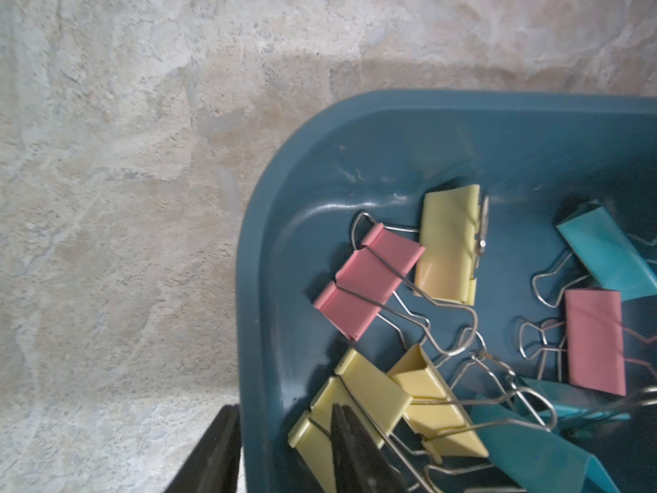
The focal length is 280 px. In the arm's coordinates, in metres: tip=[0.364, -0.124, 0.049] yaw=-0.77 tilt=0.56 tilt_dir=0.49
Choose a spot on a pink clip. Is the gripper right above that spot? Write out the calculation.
Pink clip: pixel (363, 276)
Spot straight below the gripper: (280, 372)
Error right in the picture ≈ 0.038 m
Error up in the picture ≈ 0.041 m
Picture right, in the arm's axes = (cos(yaw), sin(yaw)) = (cos(-0.77), sin(-0.77)) = (0.718, -0.696)
Picture up, in the arm's axes = (-sin(yaw), cos(yaw)) = (0.696, 0.718)
Move = error right * picture right + error up * picture up = 0.038 * (0.718, -0.696) + 0.041 * (0.696, 0.718) = (0.056, 0.003) m
Goal = tip + move = (0.364, -0.124) + (0.056, 0.003) = (0.420, -0.121) m
Length of the move = sqrt(0.056^2 + 0.003^2) = 0.056 m
Lined up (within 0.02 m)? 0.056 >= 0.02, so no
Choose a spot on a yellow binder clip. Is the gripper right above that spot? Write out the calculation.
Yellow binder clip: pixel (453, 224)
Spot straight below the gripper: (280, 372)
Error right in the picture ≈ 0.077 m
Error up in the picture ≈ 0.062 m
Picture right, in the arm's axes = (cos(yaw), sin(yaw)) = (cos(-0.77), sin(-0.77)) = (0.718, -0.696)
Picture up, in the arm's axes = (-sin(yaw), cos(yaw)) = (0.696, 0.718)
Move = error right * picture right + error up * picture up = 0.077 * (0.718, -0.696) + 0.062 * (0.696, 0.718) = (0.098, -0.009) m
Goal = tip + move = (0.364, -0.124) + (0.098, -0.009) = (0.462, -0.133) m
Length of the move = sqrt(0.098^2 + (-0.009)^2) = 0.098 m
Lined up (within 0.02 m)? 0.098 >= 0.02, so no
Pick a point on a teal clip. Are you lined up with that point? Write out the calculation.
Teal clip: pixel (541, 461)
Spot straight below the gripper: (280, 372)
Error right in the picture ≈ 0.104 m
Error up in the picture ≈ -0.030 m
Picture right, in the arm's axes = (cos(yaw), sin(yaw)) = (cos(-0.77), sin(-0.77)) = (0.718, -0.696)
Picture up, in the arm's axes = (-sin(yaw), cos(yaw)) = (0.696, 0.718)
Move = error right * picture right + error up * picture up = 0.104 * (0.718, -0.696) + (-0.030) * (0.696, 0.718) = (0.054, -0.094) m
Goal = tip + move = (0.364, -0.124) + (0.054, -0.094) = (0.418, -0.218) m
Length of the move = sqrt(0.054^2 + (-0.094)^2) = 0.108 m
Lined up (within 0.02 m)? 0.108 >= 0.02, so no
